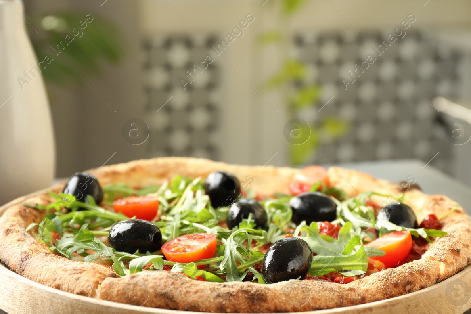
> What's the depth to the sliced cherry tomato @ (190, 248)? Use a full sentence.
The picture puts the sliced cherry tomato @ (190, 248) at a depth of 576 millimeters.
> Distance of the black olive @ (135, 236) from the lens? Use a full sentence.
The black olive @ (135, 236) has a depth from the camera of 585 millimeters.
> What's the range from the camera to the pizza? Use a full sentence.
The camera depth at the pizza is 594 millimeters.
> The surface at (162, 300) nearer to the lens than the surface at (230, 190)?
Yes
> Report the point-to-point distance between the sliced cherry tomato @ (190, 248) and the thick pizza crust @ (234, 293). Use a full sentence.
The straight-line distance between the sliced cherry tomato @ (190, 248) and the thick pizza crust @ (234, 293) is 76 millimeters.
